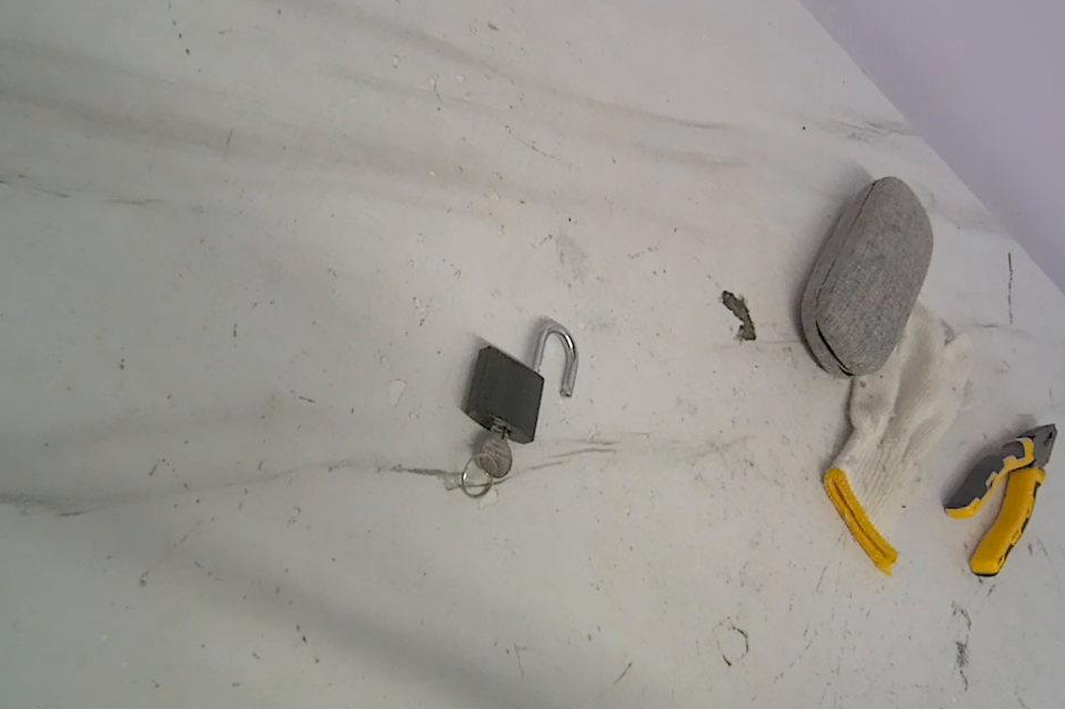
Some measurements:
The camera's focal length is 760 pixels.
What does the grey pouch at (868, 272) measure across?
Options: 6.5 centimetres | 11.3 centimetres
6.5 centimetres
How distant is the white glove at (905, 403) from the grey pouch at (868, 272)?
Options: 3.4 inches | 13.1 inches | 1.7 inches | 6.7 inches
3.4 inches
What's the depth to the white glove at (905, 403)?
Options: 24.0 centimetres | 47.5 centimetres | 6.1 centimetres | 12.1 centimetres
47.5 centimetres
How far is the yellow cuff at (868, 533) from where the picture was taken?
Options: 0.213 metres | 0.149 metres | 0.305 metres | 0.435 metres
0.435 metres
